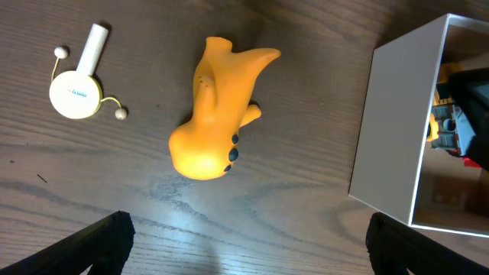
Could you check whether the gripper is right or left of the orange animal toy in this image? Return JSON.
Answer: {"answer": "right"}
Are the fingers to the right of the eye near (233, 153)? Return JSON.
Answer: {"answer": true}
